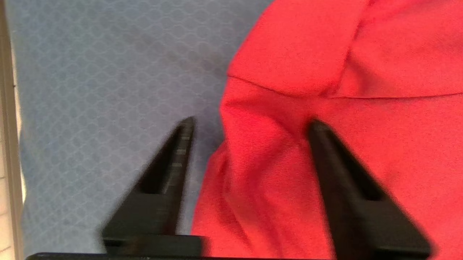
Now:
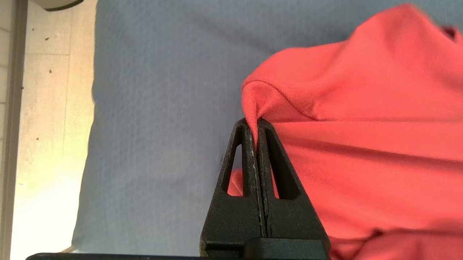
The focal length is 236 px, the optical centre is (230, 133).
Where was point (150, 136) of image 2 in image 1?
[85, 214]
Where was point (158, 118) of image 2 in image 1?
[93, 190]
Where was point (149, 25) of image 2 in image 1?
[67, 49]
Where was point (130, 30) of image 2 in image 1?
[42, 57]
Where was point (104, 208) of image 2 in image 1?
out of view
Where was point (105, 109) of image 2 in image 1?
[27, 171]
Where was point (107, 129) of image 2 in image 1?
[33, 199]
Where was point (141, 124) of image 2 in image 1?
[72, 196]
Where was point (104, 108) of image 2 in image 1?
[25, 169]
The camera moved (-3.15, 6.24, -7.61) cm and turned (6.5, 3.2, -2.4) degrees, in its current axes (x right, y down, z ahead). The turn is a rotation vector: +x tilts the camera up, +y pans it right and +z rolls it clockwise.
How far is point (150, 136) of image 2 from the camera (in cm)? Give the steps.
Same point in image 1: (85, 214)
Lens distortion: small
Without the rotation = (85, 214) rotated by (-6.5, -3.2, 2.4) degrees = (54, 242)
Shift in y = 242 − 136 = 106 px
Pixels from centre = 242 − 133 = 109 px
Depth = (focal length × move down − pixels from centre × move ahead) / shift = (236 × 6.24 − 109 × (-7.61)) / 106 = (1472.64 − (-829.49)) / 106 = 2302.13 / 106 = 21.7 cm
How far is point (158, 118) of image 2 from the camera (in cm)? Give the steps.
Same point in image 1: (93, 190)
Lens distortion: small
Without the rotation = (93, 190) rotated by (-6.5, -3.2, 2.4) degrees = (67, 215)
Shift in y = 215 − 118 = 97 px
Pixels from centre = 215 − 133 = 82 px
Depth = (focal length × move down − pixels from centre × move ahead) / shift = (236 × 6.24 − 82 × (-7.61)) / 97 = (1472.64 − (-624.02)) / 97 = 2096.66 / 97 = 21.6 cm
